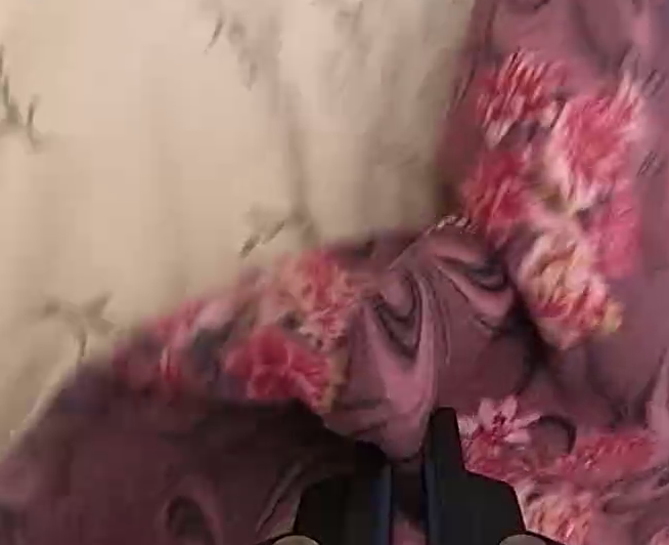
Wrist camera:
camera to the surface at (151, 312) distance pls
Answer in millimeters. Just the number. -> 135
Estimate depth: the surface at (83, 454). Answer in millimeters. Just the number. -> 101
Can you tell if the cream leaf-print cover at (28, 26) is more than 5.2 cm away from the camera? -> Yes
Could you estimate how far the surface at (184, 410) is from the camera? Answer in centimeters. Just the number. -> 11.0
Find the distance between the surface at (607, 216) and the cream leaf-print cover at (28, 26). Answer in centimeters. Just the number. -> 14.1
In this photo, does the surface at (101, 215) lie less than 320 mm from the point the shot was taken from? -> Yes
